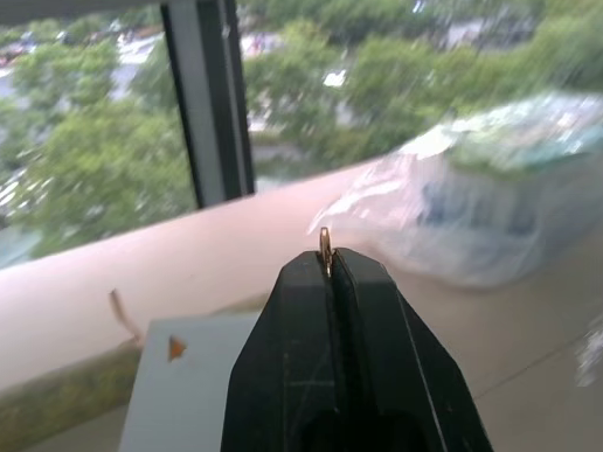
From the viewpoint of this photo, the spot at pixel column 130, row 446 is 15 centimetres away.
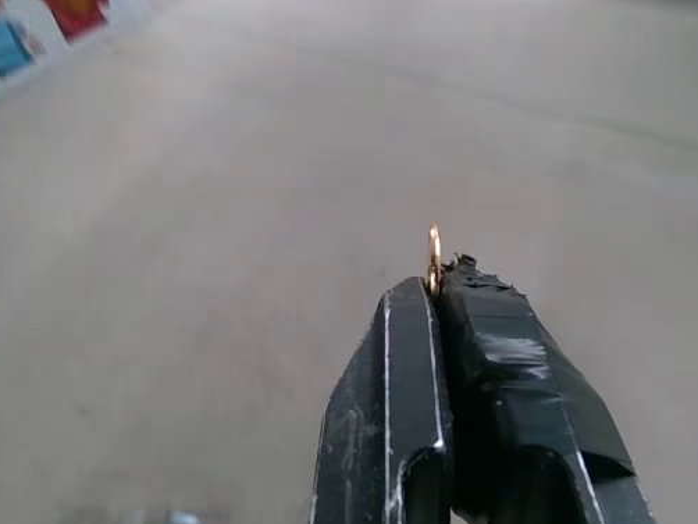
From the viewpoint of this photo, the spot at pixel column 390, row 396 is 6 centimetres away.
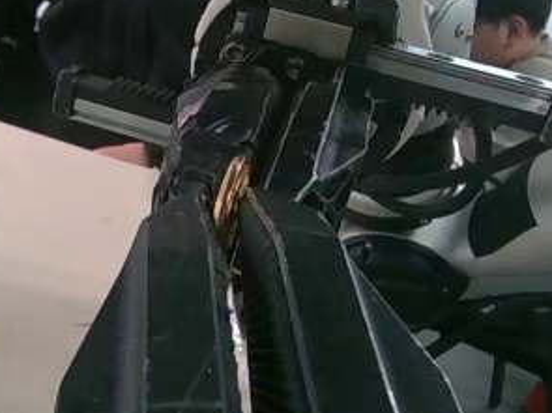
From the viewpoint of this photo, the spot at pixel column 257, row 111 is 13 centimetres away.
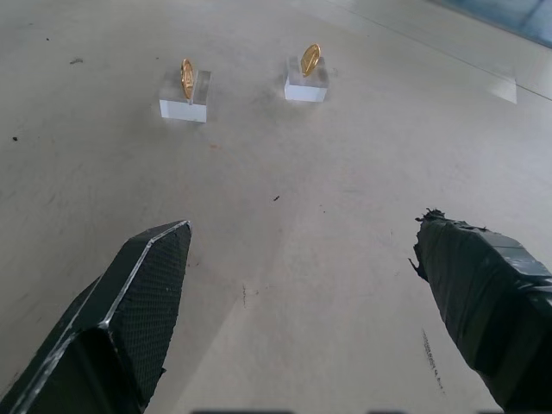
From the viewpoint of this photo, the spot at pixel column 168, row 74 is 23 centimetres away.
